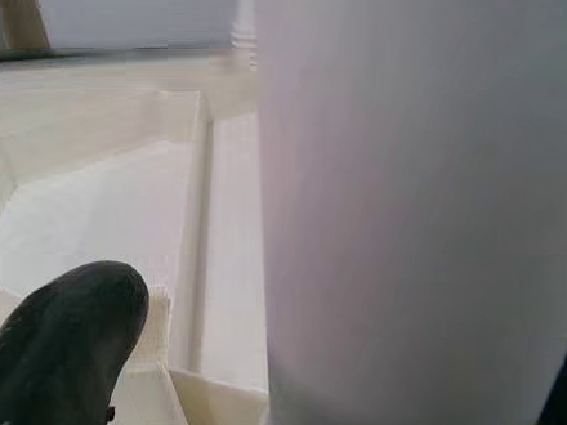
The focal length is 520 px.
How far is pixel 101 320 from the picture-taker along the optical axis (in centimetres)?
7.5

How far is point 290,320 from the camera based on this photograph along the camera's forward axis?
0.061 meters

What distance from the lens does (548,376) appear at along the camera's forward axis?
62 millimetres

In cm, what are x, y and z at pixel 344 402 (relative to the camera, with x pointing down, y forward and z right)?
(2.2, 5.9, 0.7)

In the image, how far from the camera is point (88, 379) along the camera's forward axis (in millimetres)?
69

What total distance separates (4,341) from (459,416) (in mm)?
56

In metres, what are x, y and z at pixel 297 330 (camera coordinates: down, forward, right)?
(0.014, 0.060, 0.002)

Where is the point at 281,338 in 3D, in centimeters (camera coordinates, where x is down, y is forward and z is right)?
(1.5, 6.3, 0.0)

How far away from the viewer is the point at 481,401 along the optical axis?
5.7cm

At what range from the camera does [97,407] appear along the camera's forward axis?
7.3 centimetres

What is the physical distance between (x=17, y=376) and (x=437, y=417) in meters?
0.049

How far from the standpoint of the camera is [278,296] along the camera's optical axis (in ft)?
0.201

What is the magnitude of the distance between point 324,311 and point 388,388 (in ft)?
0.035

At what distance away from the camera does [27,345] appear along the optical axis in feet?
0.209

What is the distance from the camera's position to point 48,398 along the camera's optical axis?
0.201 ft
